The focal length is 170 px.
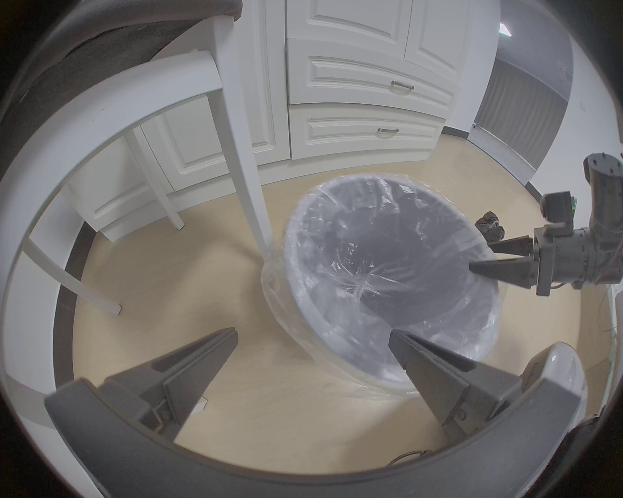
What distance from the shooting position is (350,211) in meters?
0.212

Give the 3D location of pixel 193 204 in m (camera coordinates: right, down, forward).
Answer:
(-0.419, -0.163, 0.515)

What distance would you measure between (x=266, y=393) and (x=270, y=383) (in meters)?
0.021

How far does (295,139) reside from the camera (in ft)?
1.558

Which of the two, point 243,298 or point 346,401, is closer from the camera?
point 346,401

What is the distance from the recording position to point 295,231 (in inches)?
5.76

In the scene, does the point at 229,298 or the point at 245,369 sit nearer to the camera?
the point at 245,369

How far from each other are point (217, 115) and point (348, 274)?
0.878 feet

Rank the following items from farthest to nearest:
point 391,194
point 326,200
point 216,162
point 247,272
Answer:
point 216,162, point 247,272, point 391,194, point 326,200

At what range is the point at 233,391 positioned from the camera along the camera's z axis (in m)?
0.241

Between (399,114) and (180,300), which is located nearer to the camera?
(180,300)

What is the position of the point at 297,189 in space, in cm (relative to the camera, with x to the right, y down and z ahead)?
(-4.7, -21.1, 56.9)

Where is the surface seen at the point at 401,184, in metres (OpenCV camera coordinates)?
(0.121, -0.087, 0.199)

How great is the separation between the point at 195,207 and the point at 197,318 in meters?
0.398

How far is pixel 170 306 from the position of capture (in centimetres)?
32.3

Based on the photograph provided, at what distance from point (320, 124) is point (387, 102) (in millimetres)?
263

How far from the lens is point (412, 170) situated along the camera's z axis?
2.283ft

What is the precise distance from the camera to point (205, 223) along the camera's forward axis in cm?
47.7

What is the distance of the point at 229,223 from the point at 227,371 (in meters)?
0.392

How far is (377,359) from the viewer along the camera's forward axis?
0.095 metres

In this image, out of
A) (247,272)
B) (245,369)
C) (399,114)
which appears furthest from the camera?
(399,114)

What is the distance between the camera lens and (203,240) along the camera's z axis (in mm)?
437

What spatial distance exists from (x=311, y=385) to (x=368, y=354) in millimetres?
244
